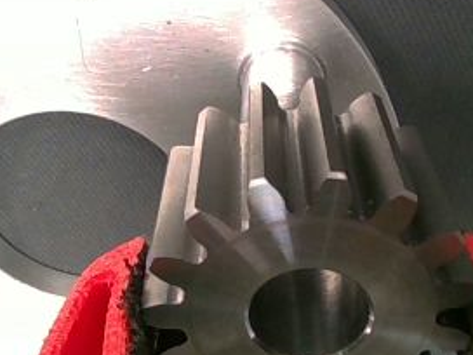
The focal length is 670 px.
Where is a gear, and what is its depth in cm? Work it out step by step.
Position in the image: (308, 305)
Edge pixels: (154, 326), (417, 200)
Apparent span = sqrt((417 - 154)^2 + (326 - 200)^2) = 292 px
Actual span ≈ 3.5 cm
Depth = focal length * actual span / apparent span = 670 * 3.5 / 292 = 8.0 cm
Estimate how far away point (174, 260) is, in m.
0.08
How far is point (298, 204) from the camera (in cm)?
7.6
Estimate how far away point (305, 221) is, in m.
0.07
